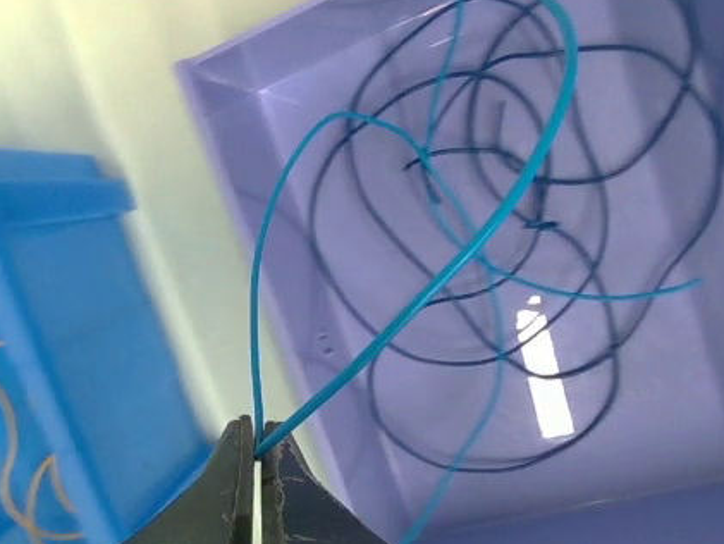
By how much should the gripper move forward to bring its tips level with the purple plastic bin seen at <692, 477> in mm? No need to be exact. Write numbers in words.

fifty-three millimetres

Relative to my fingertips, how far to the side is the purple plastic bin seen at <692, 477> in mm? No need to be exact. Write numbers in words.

one hundred seventy-eight millimetres right

